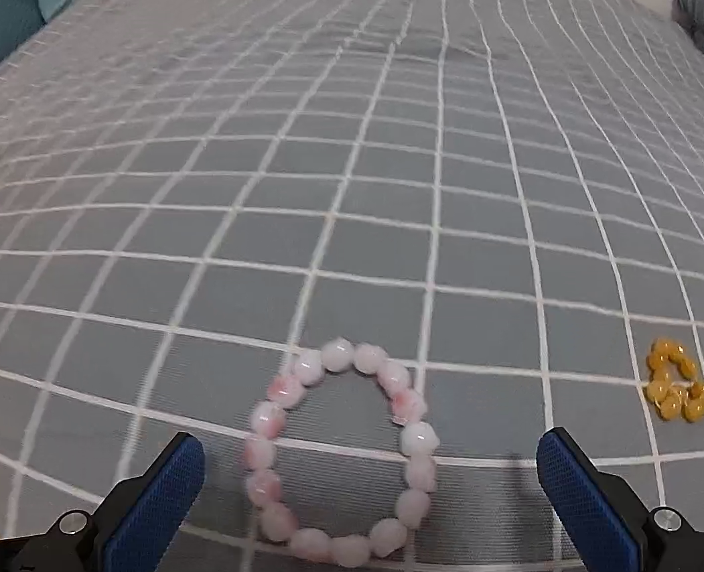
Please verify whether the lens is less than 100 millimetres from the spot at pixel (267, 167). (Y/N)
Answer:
N
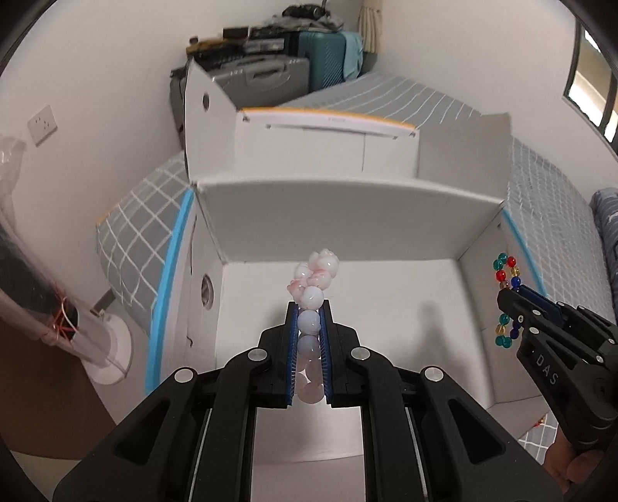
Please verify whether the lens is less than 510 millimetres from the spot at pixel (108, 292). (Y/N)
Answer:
N
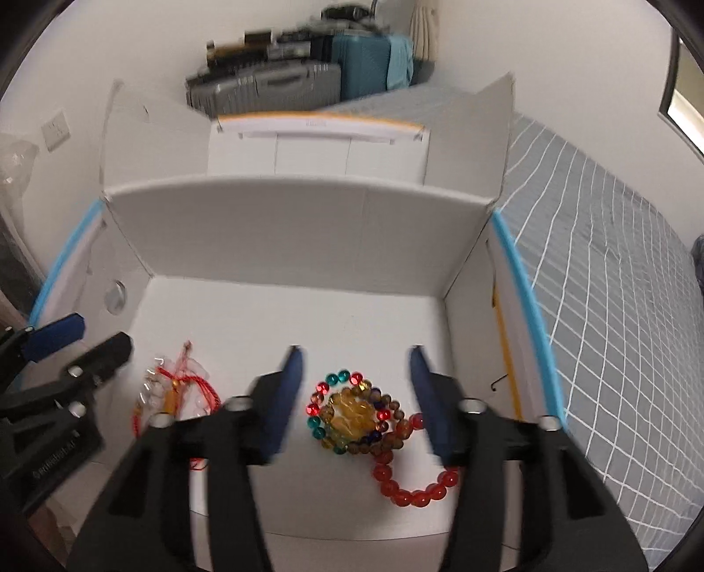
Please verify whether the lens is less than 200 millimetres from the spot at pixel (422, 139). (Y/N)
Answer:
N
